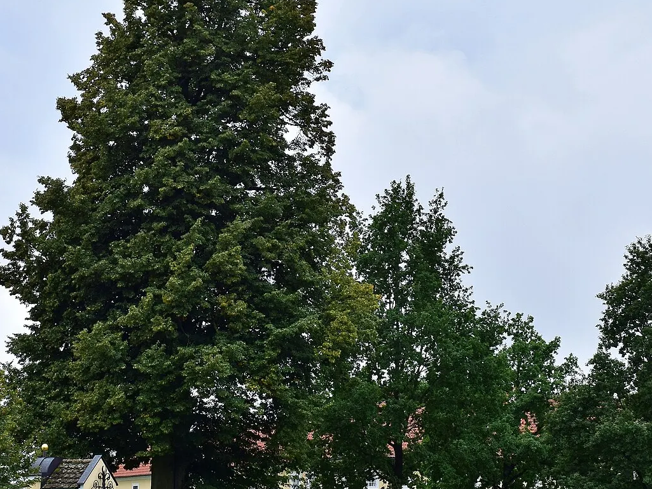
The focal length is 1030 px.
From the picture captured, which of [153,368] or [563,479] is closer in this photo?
[153,368]

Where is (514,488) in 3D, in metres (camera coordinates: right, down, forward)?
(7.99, 10.40, 44.96)

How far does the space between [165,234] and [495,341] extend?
53.7 feet

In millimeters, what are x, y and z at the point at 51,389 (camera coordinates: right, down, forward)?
(-7997, 4219, 29678)

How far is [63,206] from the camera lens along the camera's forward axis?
30.8 meters

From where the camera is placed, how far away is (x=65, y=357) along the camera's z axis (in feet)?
102

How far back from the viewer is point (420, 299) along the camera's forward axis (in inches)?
1553

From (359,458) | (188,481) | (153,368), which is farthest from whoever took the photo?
(359,458)

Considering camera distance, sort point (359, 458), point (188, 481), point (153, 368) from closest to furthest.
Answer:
point (153, 368) → point (188, 481) → point (359, 458)

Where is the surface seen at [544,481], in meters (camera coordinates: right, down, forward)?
(8.63, 9.38, 41.82)

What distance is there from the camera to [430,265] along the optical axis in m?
40.6

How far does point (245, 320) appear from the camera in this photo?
92.6 ft

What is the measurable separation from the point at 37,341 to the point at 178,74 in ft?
30.1

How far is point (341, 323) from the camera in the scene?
97.1 ft

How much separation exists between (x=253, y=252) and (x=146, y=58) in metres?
6.82

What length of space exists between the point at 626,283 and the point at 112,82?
18.5 metres

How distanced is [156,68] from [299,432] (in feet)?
38.0

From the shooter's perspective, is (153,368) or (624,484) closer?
(153,368)

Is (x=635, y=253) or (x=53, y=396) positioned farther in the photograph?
(x=635, y=253)

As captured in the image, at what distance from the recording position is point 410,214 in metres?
40.5

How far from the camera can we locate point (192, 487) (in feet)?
112

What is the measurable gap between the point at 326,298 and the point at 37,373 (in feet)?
29.6

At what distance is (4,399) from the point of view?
77.1 feet
